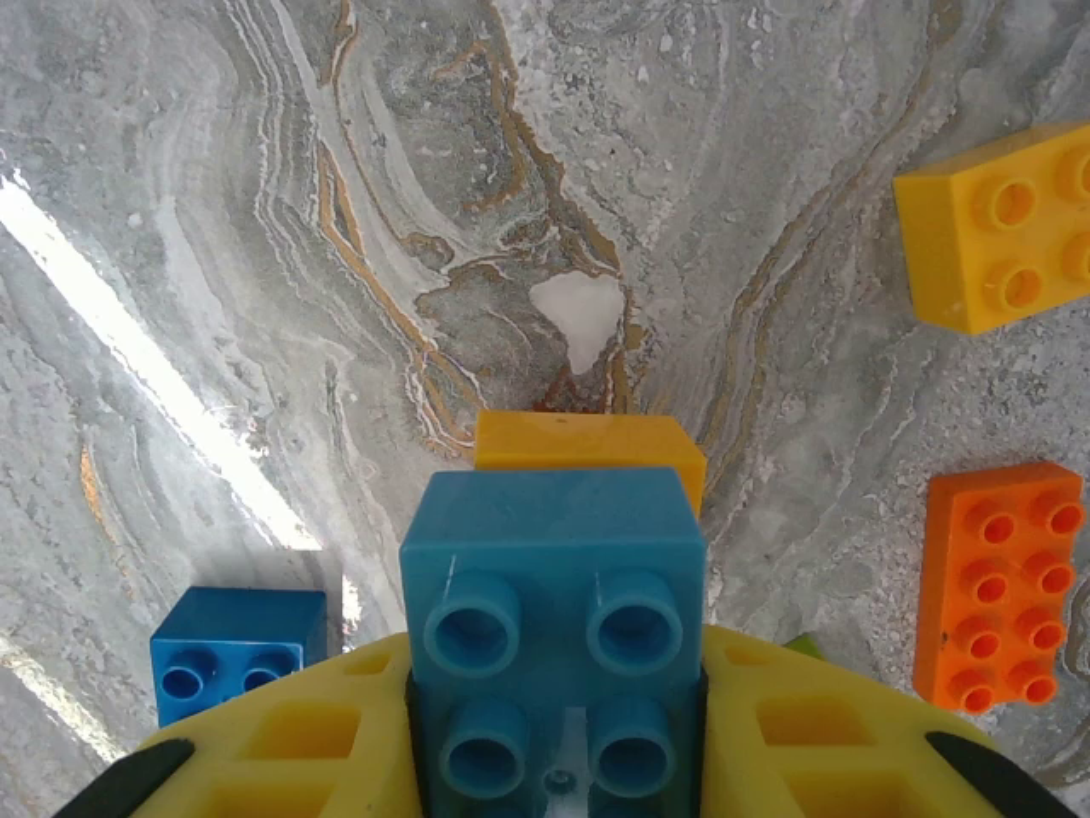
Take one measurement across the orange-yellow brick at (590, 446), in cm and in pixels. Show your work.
True span ~ 3.7 cm
Endpoints: (477, 422), (705, 471)
Span in pixels = sqrt((705 - 477)**2 + (471 - 422)**2) = 233 px
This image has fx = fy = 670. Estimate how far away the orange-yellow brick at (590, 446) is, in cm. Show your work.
Depth = focal length * true span / span in pixels = 670 * 3.7 / 233 = 10.6 cm
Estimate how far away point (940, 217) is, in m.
0.126
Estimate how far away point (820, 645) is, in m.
0.173
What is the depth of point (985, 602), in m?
0.155
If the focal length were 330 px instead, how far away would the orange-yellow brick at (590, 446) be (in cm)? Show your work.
Depth = focal length * true span / span in pixels = 330 * 3.7 / 233 = 5.2 cm
